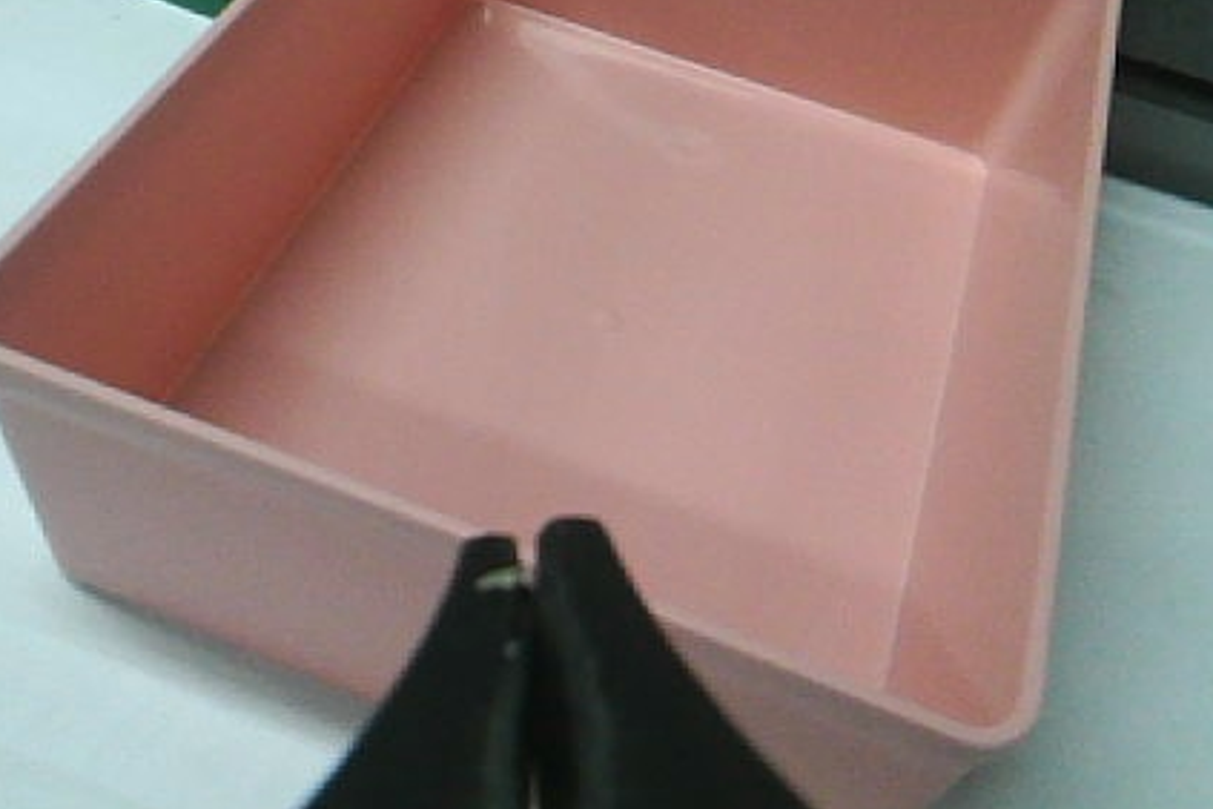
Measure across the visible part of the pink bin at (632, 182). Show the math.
True size ≈ 23.7 cm
Opposite edges: (117, 126), (1070, 413)
Apparent size = sqrt((1070 - 117)^2 + (413 - 126)^2) = 995 px
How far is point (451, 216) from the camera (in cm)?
48.3
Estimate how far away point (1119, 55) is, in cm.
52.6
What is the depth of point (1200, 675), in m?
0.405
